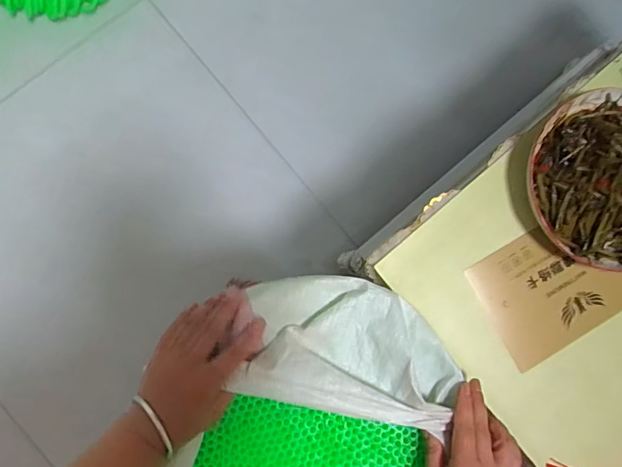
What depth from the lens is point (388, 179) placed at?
3.280ft

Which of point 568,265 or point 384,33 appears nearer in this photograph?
point 568,265

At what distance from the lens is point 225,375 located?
427mm

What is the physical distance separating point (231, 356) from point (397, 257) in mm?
222

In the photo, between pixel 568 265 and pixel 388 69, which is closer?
pixel 568 265

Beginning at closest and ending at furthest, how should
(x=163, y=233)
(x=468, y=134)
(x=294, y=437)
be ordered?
(x=294, y=437) < (x=468, y=134) < (x=163, y=233)

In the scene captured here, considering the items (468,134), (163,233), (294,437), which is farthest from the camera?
(163,233)

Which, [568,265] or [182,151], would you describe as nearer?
[568,265]

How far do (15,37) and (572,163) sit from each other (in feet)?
3.805

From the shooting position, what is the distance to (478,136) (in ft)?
3.120

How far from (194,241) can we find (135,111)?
0.337 m

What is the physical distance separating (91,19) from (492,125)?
0.935m

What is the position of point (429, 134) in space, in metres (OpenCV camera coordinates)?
(0.261, -0.218, 0.970)

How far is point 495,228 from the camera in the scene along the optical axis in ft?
1.719

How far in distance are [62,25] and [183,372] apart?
96.9cm

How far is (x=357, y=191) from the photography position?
1.029 metres

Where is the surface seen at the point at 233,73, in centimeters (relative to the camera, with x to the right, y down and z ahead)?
(-18.6, -38.4, 107.9)

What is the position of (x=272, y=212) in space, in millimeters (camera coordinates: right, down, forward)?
(-92, -51, 1071)

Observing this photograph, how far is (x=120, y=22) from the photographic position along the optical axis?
104.3cm

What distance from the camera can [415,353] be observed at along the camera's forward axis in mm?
481

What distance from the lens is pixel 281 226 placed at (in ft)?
3.483

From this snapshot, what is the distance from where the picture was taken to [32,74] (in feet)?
3.391

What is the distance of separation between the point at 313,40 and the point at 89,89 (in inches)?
21.12
